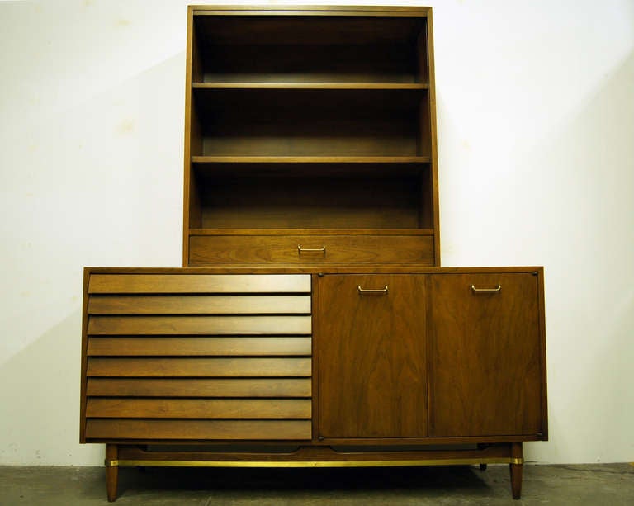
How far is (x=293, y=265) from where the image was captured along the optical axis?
1.78 metres

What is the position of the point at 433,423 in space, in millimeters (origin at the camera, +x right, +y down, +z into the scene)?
(393, 572, 1566)

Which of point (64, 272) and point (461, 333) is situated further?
point (64, 272)

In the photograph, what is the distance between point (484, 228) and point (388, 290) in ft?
2.51

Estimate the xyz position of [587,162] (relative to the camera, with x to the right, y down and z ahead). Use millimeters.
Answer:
(1232, -414, 2123)

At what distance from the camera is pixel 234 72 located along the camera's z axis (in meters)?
2.10

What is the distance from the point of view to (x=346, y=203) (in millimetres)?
2045

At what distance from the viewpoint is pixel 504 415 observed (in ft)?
5.16

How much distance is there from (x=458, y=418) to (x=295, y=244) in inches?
33.1

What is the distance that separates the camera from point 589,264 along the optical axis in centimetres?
209

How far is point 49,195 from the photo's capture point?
209 centimetres

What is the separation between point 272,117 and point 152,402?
4.12ft

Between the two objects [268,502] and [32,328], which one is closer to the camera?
[268,502]

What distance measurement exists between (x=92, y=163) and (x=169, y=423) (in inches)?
48.7

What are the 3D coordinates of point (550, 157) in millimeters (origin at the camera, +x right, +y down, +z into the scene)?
(1066, -438, 2129)

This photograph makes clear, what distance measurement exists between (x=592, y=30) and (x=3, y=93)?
2.73m

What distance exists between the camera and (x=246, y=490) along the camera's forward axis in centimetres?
172

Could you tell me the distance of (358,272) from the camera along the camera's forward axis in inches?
63.0

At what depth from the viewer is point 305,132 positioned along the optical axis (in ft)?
6.78

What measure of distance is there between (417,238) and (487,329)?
0.42m
